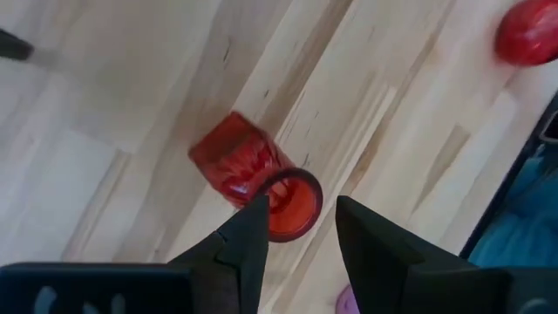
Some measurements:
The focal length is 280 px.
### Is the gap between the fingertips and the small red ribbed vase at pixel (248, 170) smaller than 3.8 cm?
no

